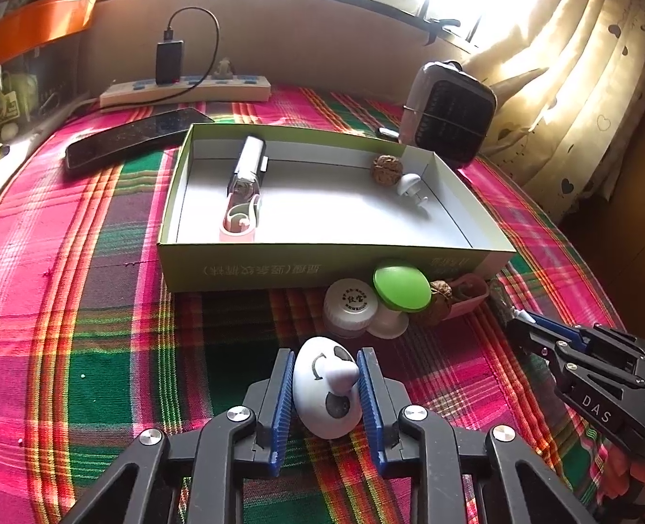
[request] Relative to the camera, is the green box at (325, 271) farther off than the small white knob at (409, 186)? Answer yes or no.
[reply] No
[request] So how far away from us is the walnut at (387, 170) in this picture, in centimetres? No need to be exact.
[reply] 25 centimetres
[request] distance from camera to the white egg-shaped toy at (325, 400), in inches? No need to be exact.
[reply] 4 inches
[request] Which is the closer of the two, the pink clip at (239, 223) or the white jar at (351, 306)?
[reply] The white jar
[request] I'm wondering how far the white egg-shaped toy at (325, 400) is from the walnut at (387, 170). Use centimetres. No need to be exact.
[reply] 21 centimetres
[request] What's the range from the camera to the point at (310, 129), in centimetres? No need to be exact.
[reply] 24 centimetres
